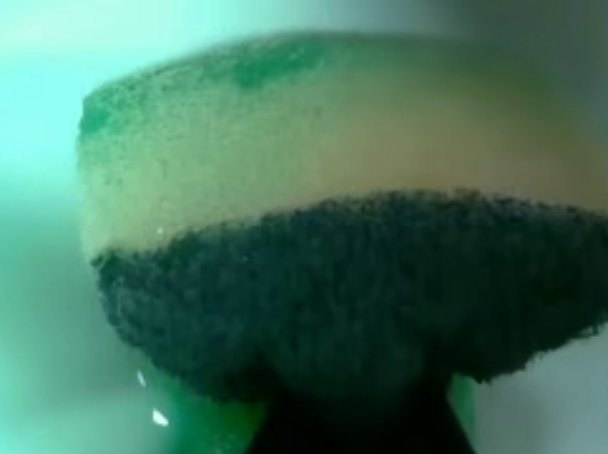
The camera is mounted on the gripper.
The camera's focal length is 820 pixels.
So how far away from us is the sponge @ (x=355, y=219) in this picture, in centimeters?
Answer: Its depth is about 8.3 cm.
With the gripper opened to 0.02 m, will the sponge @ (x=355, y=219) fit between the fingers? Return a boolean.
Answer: False
